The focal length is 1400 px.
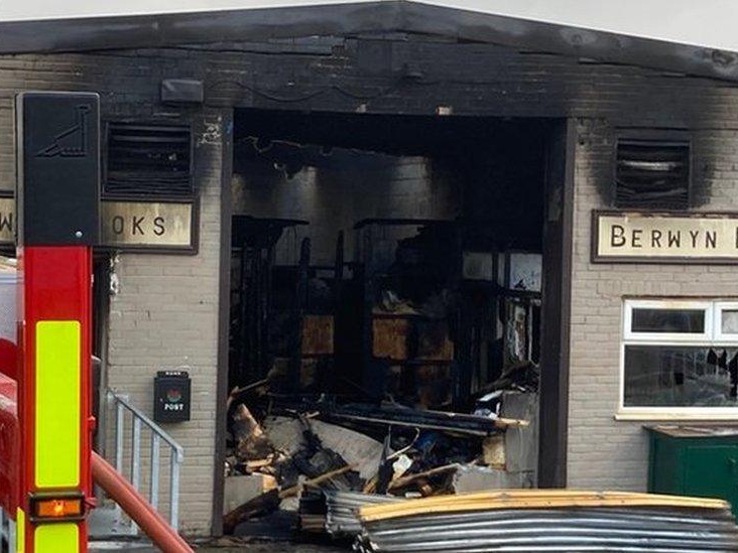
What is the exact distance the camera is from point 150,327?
38.2ft

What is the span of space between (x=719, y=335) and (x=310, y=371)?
526cm

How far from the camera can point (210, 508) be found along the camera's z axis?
11.8m

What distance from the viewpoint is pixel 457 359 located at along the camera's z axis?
15614mm

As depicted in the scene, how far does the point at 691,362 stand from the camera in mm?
12800

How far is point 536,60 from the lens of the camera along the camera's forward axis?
12.1 metres

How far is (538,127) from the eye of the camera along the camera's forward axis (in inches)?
511

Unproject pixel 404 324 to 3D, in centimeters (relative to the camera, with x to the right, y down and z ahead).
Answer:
(40, 54, 1552)

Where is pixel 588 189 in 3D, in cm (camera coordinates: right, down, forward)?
(192, -76, 1231)

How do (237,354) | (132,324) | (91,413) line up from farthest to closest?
(237,354) > (132,324) > (91,413)

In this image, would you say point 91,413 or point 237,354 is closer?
point 91,413

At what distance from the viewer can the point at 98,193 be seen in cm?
286

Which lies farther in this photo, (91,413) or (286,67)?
(286,67)

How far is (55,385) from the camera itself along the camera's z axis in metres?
2.98

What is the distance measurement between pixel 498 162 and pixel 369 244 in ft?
8.32

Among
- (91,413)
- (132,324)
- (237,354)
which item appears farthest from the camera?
(237,354)

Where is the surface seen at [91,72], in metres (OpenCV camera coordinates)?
(-2.28, -1.68, 11.45)

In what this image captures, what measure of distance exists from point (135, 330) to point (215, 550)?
1930mm

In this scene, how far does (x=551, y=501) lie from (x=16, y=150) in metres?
8.54

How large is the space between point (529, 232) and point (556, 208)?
87.3 inches

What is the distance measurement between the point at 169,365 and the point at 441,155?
554cm

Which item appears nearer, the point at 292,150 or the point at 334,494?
the point at 334,494

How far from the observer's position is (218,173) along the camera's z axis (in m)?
11.8
